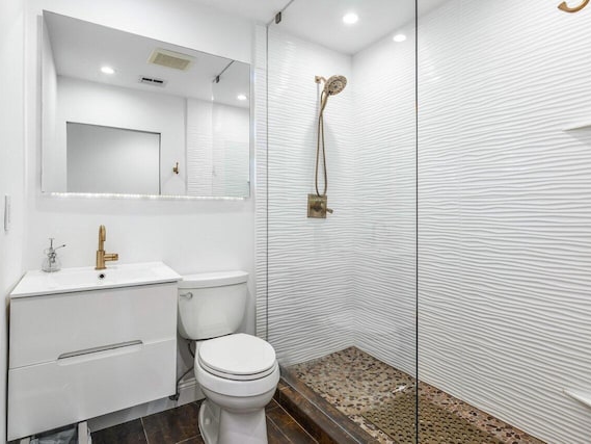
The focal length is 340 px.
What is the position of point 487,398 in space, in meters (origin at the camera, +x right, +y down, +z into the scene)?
(1.06, 0.97, 1.88)

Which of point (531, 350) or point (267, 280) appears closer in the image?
point (531, 350)

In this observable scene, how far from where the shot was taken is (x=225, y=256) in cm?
218

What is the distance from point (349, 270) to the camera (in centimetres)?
199

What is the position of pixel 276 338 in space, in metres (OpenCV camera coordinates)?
(-0.12, 0.76, 2.24)

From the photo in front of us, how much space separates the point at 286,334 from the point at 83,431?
1143 mm

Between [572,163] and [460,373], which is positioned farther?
[460,373]

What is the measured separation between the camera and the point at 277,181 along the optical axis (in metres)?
2.22

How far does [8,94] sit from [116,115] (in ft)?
2.00

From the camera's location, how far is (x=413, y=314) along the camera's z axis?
1615 mm

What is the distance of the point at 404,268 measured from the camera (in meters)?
1.67

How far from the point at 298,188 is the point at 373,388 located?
3.93 feet

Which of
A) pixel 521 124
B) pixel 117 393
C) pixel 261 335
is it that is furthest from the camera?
pixel 261 335

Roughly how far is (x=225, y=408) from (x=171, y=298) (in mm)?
533

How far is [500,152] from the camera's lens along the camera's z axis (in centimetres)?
183

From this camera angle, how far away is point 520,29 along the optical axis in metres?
1.74

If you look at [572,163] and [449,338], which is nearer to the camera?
[572,163]

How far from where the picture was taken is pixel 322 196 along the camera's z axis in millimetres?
2064

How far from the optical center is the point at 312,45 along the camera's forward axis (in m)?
2.08

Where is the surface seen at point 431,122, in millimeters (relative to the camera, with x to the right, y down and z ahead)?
(833, -610, 2091)

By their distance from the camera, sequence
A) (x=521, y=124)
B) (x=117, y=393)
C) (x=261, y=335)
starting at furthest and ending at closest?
1. (x=261, y=335)
2. (x=521, y=124)
3. (x=117, y=393)

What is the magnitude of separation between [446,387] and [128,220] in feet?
6.83

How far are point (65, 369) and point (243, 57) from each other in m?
1.96
